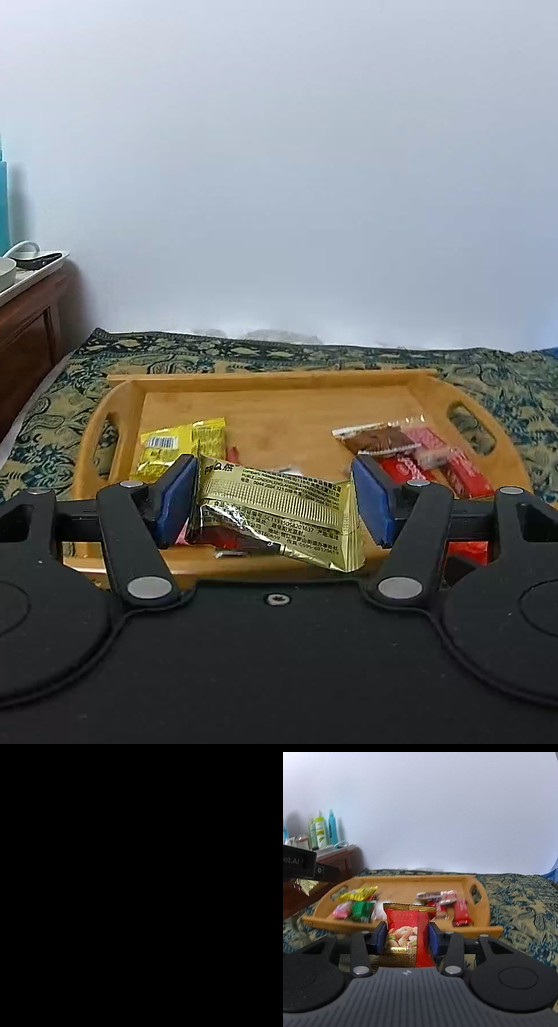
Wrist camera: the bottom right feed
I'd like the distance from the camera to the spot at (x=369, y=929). The spot at (x=369, y=929) sits about 0.243 meters away.
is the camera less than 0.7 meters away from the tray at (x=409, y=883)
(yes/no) Yes
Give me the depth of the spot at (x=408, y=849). It's roughly 0.675 meters from the lens.
